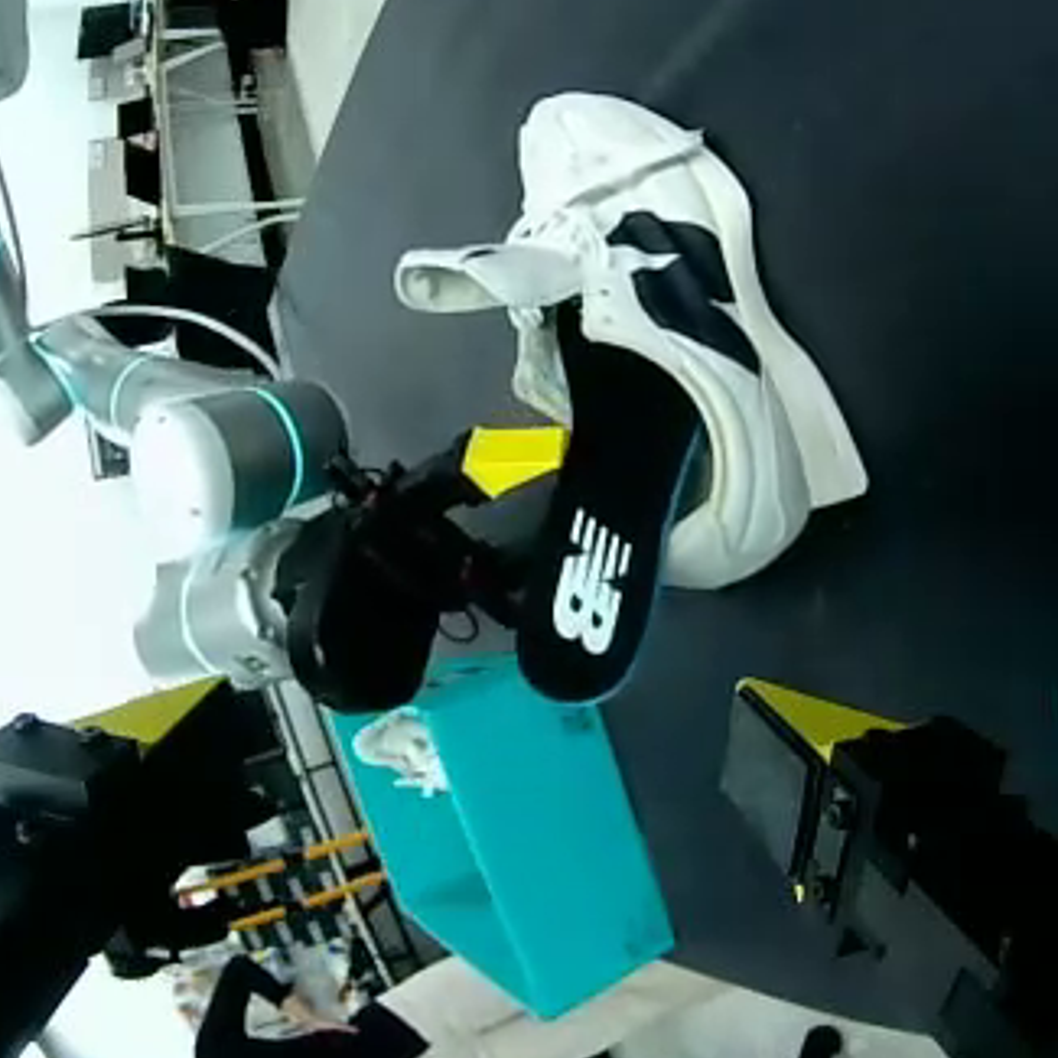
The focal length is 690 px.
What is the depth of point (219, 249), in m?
3.457
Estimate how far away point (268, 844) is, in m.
2.354
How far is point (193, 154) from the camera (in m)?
3.705
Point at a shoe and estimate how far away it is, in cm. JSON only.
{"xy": [633, 229], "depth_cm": 31.0}
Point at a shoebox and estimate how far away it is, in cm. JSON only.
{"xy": [515, 864], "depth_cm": 43.9}
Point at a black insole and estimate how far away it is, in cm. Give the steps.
Pixel: (590, 594)
Edge pixels: (550, 500), (676, 516)
Size in the image = sqrt((676 - 550)^2 + (516 - 500)^2) = 127 px
Actual size: about 5.1 cm
Distance = focal length * actual size / size in the image = 690 * 5.1 / 127 = 27.7 cm
